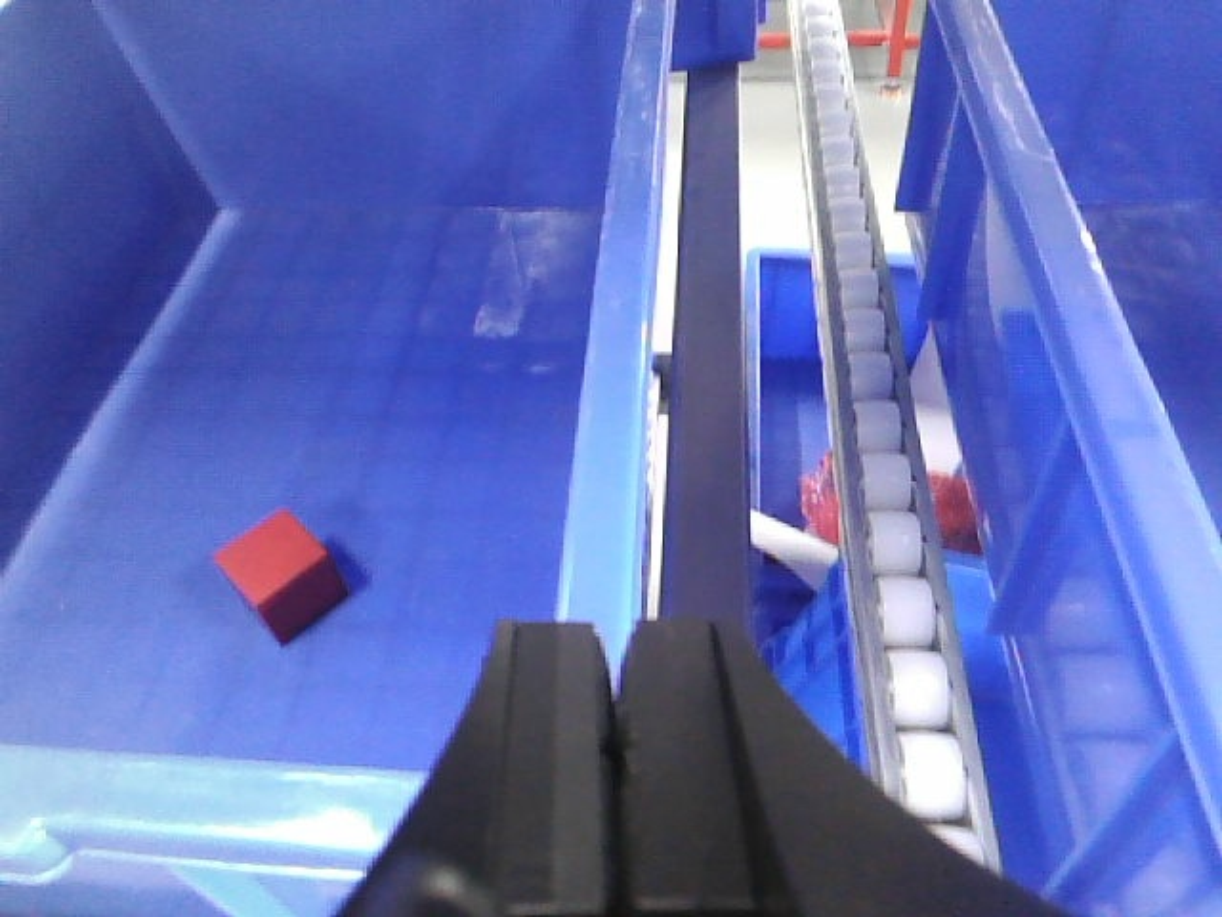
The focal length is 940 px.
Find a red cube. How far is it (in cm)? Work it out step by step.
Location: (277, 564)
Edges: (252, 529), (318, 618)
Apparent size = √((318 − 252)² + (618 − 529)²) = 111 px
Real size ≈ 4.8 cm
Depth = focal length × real size ÷ apparent size = 940 × 4.8 ÷ 111 = 40.6 cm
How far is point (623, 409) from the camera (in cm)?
25.9
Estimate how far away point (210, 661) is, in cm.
40.1
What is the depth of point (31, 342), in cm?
49.6
